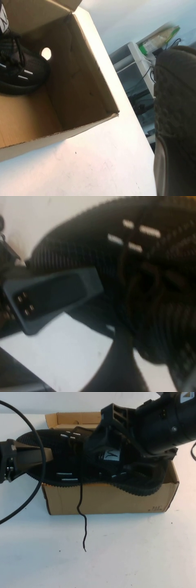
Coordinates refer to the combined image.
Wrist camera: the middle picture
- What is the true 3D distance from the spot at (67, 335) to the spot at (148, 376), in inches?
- 8.5 inches
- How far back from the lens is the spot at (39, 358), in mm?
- 628 millimeters
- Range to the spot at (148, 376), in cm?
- 44.0 centimeters
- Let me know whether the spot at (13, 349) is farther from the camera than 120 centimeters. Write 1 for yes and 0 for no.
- 0
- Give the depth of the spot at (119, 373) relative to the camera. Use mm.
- 79 millimeters
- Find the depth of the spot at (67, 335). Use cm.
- 57.5 centimeters
